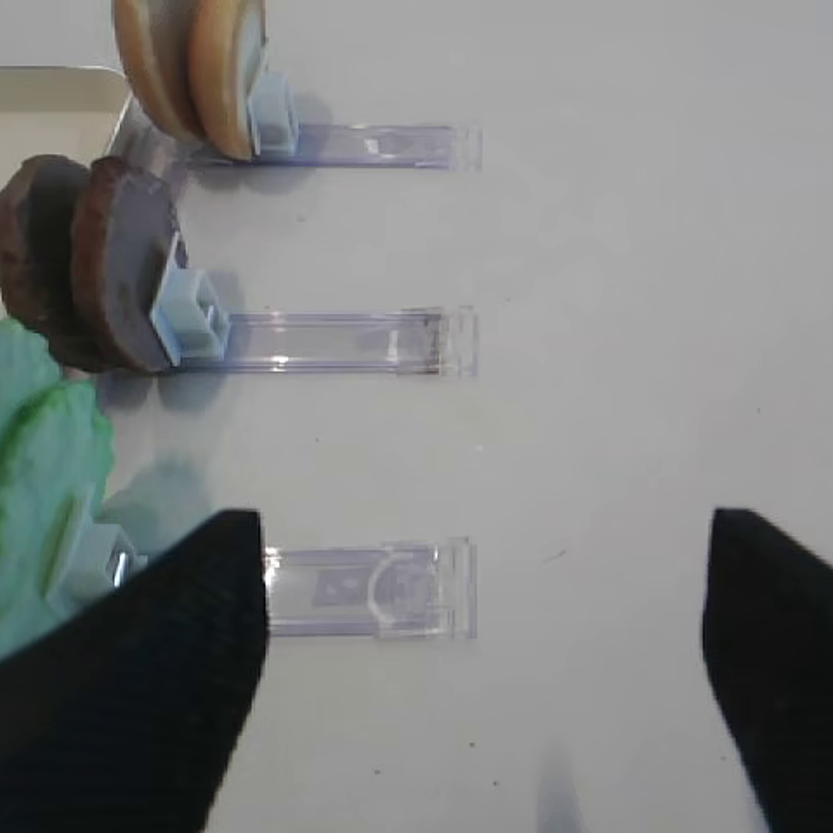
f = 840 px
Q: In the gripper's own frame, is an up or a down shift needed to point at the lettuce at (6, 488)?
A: down
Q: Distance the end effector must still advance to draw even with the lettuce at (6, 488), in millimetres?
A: approximately 113 mm
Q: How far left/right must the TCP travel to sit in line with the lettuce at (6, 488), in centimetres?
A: left 13.7 cm
